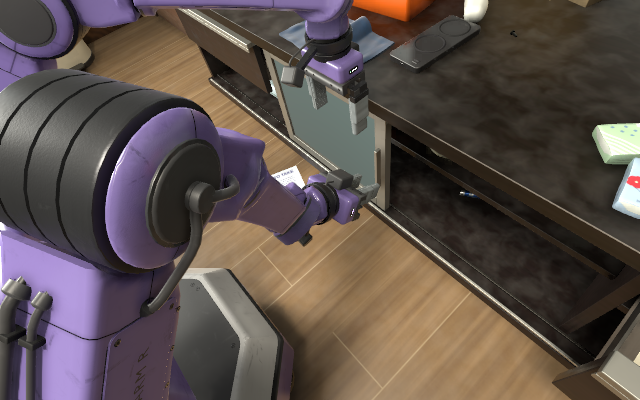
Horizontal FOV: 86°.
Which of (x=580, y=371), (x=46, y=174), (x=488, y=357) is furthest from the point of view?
(x=488, y=357)

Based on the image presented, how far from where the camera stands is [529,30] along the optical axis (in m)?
0.650

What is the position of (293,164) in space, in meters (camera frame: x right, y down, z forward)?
(-0.091, -0.122, 1.181)

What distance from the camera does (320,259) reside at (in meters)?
0.961

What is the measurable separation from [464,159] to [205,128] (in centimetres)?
43.7

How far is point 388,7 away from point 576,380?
2.390 feet

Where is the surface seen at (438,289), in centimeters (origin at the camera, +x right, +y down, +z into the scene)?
(29.9, 22.6, 86.5)

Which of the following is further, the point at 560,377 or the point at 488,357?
the point at 488,357

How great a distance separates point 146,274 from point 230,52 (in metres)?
0.962

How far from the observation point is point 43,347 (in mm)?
171

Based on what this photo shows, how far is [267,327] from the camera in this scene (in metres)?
0.680

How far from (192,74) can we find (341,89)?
1.317 metres

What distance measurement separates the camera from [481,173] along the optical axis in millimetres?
506

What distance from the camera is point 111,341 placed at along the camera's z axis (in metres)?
0.173

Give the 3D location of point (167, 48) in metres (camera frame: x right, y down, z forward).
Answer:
(-0.789, -0.784, 1.773)

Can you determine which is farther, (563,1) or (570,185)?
(563,1)

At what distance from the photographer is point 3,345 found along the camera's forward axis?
0.167 metres

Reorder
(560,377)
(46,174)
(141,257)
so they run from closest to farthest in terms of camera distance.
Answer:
(46,174) < (141,257) < (560,377)

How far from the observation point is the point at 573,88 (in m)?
0.548

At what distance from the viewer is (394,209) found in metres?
0.903

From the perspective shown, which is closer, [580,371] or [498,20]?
[580,371]

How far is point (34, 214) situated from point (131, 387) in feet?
0.386
